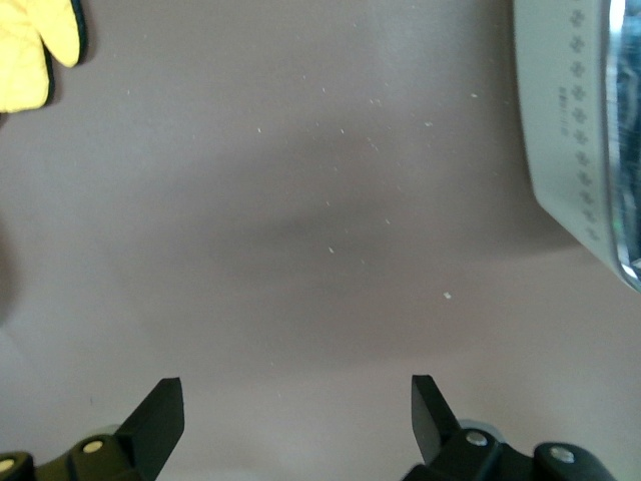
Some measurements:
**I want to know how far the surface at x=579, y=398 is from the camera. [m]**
Roughly 0.473m from the viewpoint.

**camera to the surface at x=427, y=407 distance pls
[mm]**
Roughly 123mm.

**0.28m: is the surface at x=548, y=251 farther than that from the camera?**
Yep

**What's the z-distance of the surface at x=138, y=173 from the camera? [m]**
Approximately 0.461m.

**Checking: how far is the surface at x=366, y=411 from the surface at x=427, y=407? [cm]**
Straight line: 45.7cm.

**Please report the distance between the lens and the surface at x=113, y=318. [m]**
0.557m, roughly.

